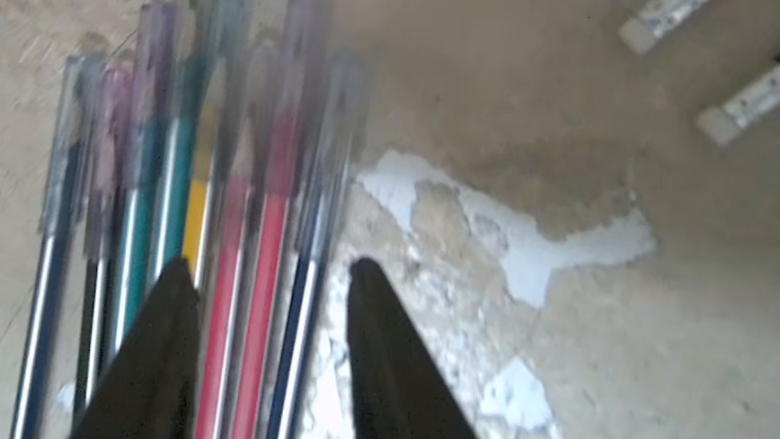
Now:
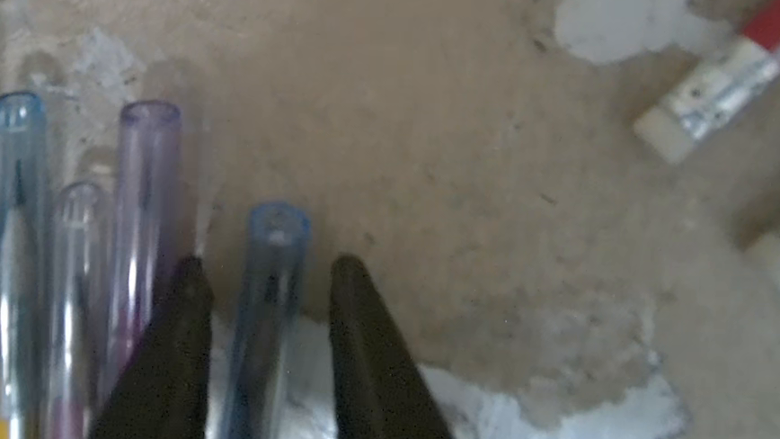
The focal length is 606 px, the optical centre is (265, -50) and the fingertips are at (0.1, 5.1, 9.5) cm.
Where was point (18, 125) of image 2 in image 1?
[229, 5]
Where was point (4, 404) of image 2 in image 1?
[204, 174]
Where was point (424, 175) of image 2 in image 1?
[476, 58]
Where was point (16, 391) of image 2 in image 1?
[212, 167]
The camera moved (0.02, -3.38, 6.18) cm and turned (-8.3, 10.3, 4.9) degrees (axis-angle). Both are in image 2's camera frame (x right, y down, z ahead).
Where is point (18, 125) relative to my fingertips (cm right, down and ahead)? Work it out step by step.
Same point in image 1: (229, 5)
Lens distortion: small
Without the rotation = (229, 5) rotated by (8.3, -10.3, -4.9) degrees = (119, -75)
Disparity in y = -75 − 125 = -200 px
Pixels from centre = -75 − (-50) = -25 px
Depth = (focal length × move down − pixels from centre × move ahead) / disparity = (606 × (-3.38) − (-25) × 6.18) / (-200) = (-2048.28 − (-154.5)) / (-200) = -1893.78 / (-200) = 9.5 cm
Right of the camera = (x − centre x) × depth / focal length = (18 − 265) × 9.5 / 606 = -3.9 cm
Down from the camera = (y − centre y) × depth / focal length = (125 − (-50)) × 9.5 / 606 = 2.7 cm
Offset = (right, down, depth) − fingertips = (-3.9, 2.7, 9.5) − (0.1, 5.1, 9.5) = (-4.0, -2.4, 0.0) cm
Would the fingertips close on that exact spot? no
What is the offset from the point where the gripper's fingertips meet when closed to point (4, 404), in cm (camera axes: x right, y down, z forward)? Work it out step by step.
Same point in image 1: (204, 174)
Lens distortion: small
Without the rotation = (204, 174) rotated by (8.3, -10.3, -4.9) degrees = (112, 93)
Disparity in y = 93 − 404 = -311 px
Pixels from centre = 93 − (-50) = 143 px
Depth = (focal length × move down − pixels from centre × move ahead) / disparity = (606 × (-3.38) − 143 × 6.18) / (-311) = (-2048.28 − 883.74) / (-311) = -2932.02 / (-311) = 9.4 cm
Right of the camera ≈ -4.1 cm
Down from the camera ≈ 6.6 cm
Offset = (right, down, depth) − fingertips = (-4.1, 6.6, 9.4) − (0.1, 5.1, 9.5) = (-4.2, 1.5, -0.1) cm
Would the fingertips close on that exact spot? maybe
